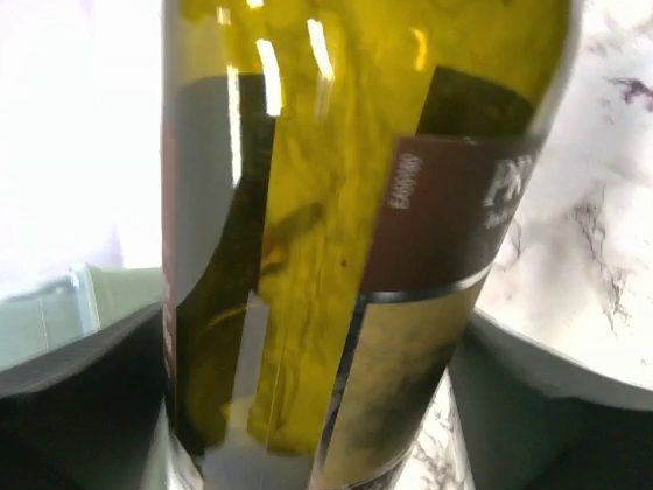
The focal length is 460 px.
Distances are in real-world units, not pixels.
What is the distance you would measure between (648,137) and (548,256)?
70mm

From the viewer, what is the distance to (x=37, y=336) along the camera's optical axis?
410mm

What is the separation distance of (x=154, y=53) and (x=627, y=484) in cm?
57.1

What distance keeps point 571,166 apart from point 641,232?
4.4 centimetres

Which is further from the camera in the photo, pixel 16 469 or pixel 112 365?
pixel 112 365

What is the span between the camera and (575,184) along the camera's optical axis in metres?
0.224

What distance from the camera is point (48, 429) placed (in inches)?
3.15

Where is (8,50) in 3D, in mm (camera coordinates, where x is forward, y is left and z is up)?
(565, 394, 240)

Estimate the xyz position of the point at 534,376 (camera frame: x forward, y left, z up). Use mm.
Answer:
(84, -39, -24)

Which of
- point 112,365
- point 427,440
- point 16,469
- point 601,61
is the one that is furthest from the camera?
point 427,440

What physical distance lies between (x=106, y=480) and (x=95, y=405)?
0.019m

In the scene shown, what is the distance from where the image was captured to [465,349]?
0.123m

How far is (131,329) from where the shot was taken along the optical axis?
0.371 ft

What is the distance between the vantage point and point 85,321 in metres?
0.424

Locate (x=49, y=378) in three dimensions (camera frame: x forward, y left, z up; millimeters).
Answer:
(82, 50, -24)

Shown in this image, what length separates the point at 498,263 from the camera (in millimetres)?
257

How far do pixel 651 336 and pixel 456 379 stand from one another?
135 mm

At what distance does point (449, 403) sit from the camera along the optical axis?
11.40 inches

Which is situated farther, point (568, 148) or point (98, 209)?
point (98, 209)

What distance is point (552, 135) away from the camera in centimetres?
22.9

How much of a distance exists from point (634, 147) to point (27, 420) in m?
0.242

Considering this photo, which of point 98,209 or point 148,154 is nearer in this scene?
point 148,154

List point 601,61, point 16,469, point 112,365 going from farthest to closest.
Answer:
point 601,61 > point 112,365 > point 16,469
